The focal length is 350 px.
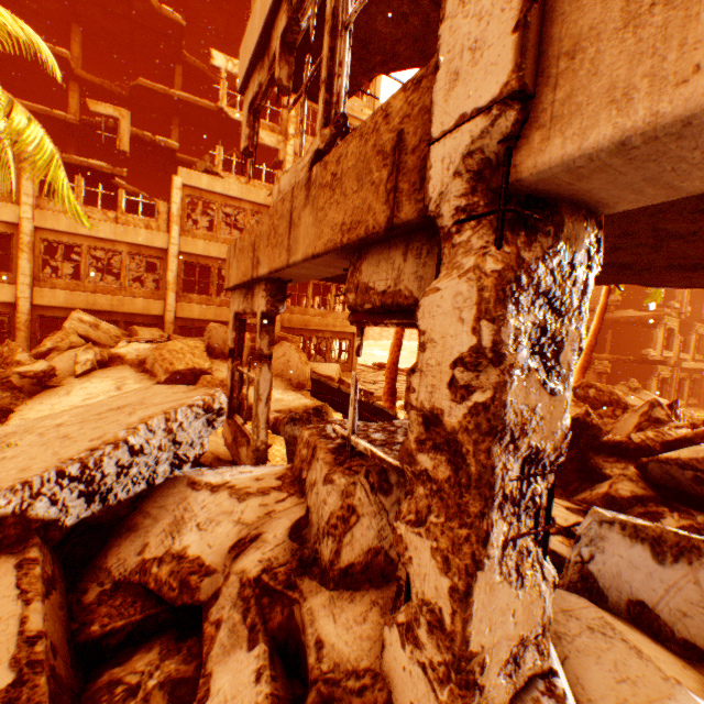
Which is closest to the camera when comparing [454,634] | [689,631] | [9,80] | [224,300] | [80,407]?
[454,634]

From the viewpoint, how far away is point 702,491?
4.13 m

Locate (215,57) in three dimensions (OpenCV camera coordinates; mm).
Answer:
(-6298, -13532, 16188)

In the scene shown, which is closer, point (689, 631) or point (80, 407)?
point (689, 631)

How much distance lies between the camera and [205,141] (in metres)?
24.5

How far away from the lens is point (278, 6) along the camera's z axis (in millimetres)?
3863

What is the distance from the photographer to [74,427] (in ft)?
10.6

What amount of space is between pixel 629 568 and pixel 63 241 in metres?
18.8

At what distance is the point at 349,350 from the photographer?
2105 cm

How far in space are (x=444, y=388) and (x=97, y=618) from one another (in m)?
2.67

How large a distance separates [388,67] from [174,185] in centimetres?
1400

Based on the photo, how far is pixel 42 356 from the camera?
39.5 ft

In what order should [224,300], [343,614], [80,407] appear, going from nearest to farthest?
[343,614] → [80,407] → [224,300]

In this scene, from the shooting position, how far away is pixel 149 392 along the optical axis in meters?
4.04

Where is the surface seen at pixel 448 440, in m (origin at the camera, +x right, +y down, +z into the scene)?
(0.34, 0.31, 1.24)

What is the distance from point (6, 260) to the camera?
742 inches

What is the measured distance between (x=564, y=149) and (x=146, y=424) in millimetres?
3333

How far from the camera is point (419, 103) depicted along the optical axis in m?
1.53

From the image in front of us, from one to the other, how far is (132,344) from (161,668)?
485 inches

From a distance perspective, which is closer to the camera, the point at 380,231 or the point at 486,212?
the point at 486,212

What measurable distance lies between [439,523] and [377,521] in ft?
2.90

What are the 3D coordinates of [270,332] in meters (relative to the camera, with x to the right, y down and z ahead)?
(-0.95, -0.22, 4.09)

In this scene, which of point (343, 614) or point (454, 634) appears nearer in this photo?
point (454, 634)
